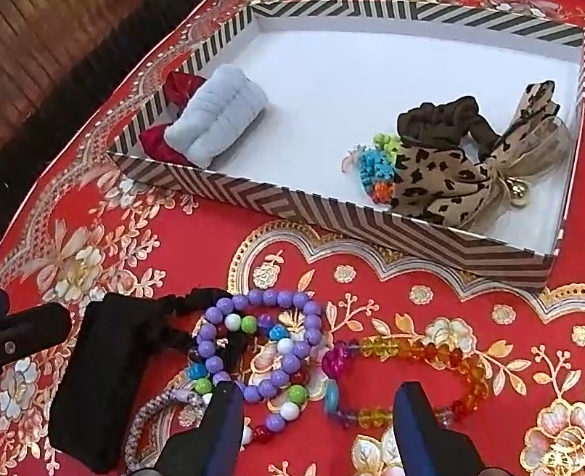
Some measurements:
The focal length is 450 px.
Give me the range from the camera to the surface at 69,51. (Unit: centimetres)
53.9
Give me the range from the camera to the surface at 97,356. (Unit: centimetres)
24.1
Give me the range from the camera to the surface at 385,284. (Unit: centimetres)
23.9
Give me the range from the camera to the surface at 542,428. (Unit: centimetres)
16.9
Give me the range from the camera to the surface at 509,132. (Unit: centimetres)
23.6
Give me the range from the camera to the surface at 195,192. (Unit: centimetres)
31.8
